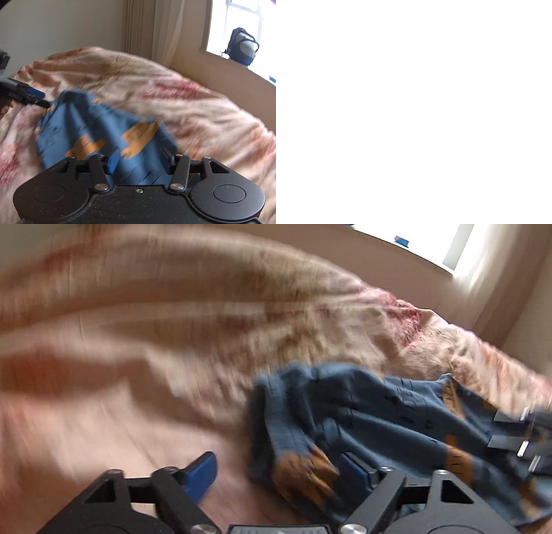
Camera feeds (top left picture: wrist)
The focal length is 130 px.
How far apart are the point at (99, 43) and the pants at (103, 131) in real space, point to point? A rough figure will do.

That's roughly 2.05 m.

Depth to the point at (126, 42), please. A rough figure will do.

Somewhere near 1.90 m.

Distance of the pants at (103, 131) from camera < 0.11 m?

Nope

distance from the point at (180, 122) to the point at (213, 133)? A rough figure will do.

The distance is about 0.07 m.

Say the depth of the point at (213, 133). A rough figure will do.

Depth: 0.22 m.

Okay, how far behind the point at (60, 106) does the point at (198, 61) sit? A rough figure will do.

Estimated 1.08 m.

Tell me the distance from the viewpoint to the point at (99, 43). A rough figure will do.

1.75 m, roughly.

